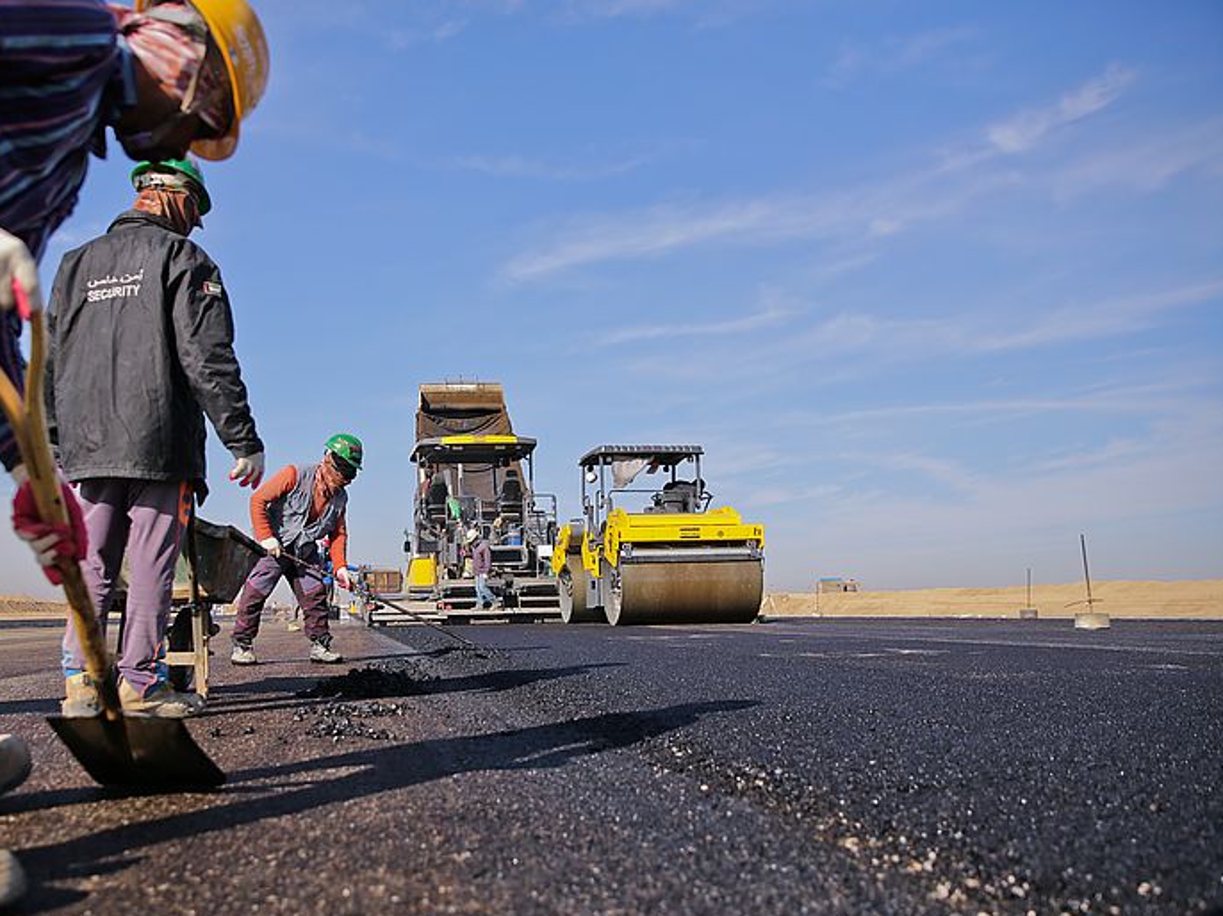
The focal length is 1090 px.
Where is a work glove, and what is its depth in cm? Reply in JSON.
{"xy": [47, 530], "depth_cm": 156.4}
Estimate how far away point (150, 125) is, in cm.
182.6
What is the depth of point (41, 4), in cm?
150.0
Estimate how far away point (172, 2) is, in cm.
182.8
